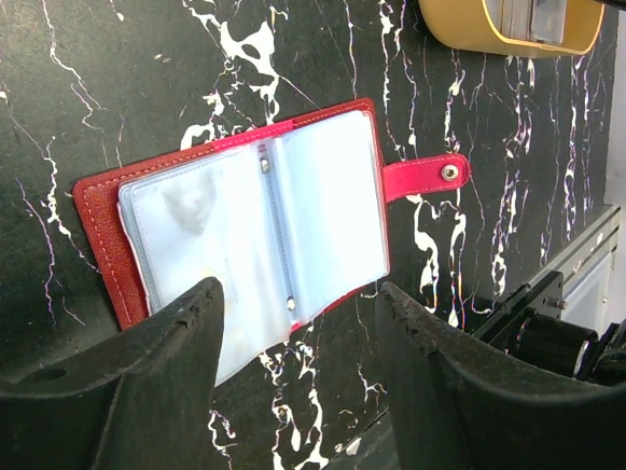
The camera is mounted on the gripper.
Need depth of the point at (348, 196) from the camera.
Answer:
23.9 centimeters
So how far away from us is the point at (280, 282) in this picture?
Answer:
22.2 centimeters
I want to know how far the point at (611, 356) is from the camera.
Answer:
36.7 centimeters
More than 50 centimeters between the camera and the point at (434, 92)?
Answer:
nope
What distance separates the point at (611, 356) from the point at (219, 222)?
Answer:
34.0 centimeters
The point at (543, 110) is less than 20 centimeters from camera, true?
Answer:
nope
